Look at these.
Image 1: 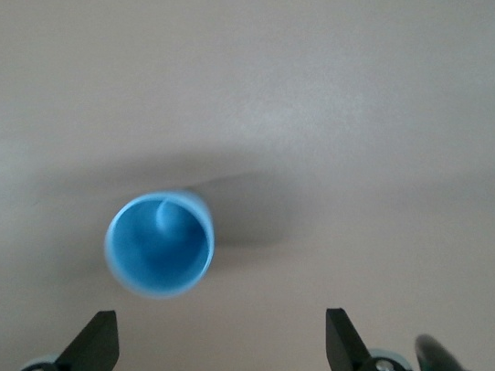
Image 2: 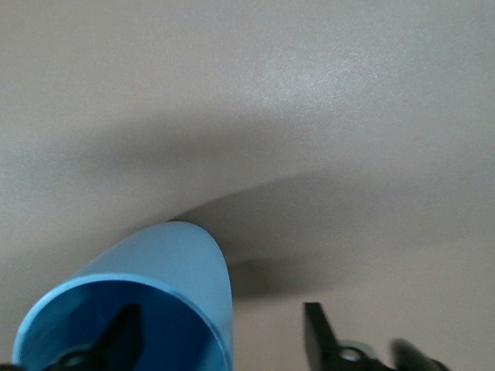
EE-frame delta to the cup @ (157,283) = 21 millimeters left / 29 millimeters up / 35 millimeters back.
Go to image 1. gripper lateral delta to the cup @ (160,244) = 67 millimeters left.
